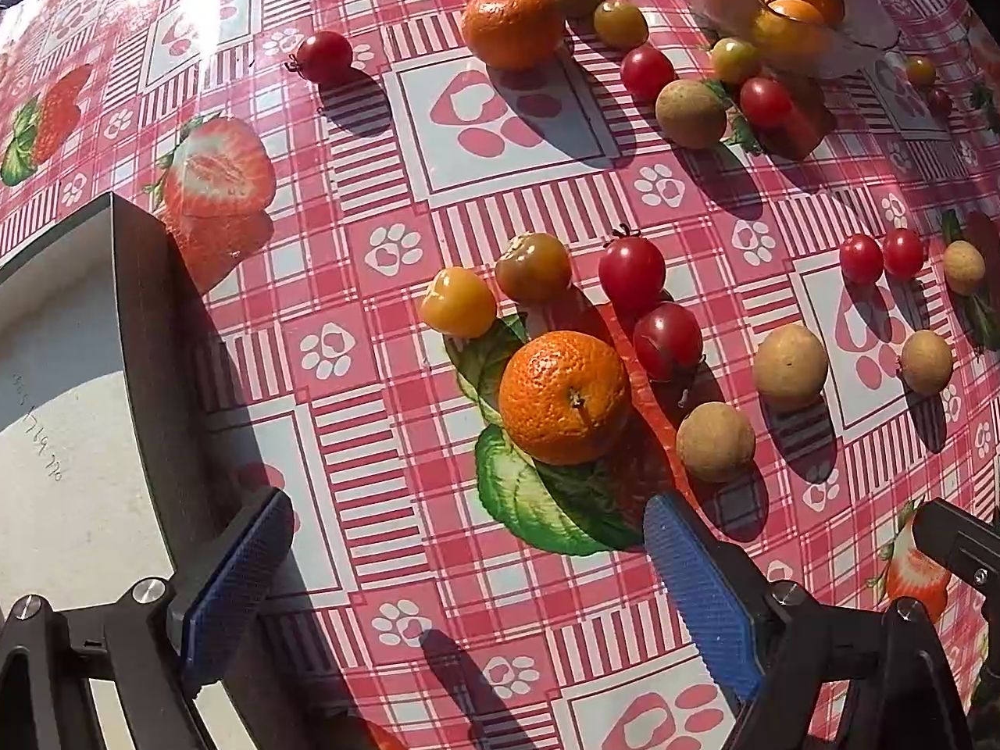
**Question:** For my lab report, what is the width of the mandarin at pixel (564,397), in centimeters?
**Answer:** 3.5 cm

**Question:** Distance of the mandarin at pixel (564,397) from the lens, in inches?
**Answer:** 4.8 in

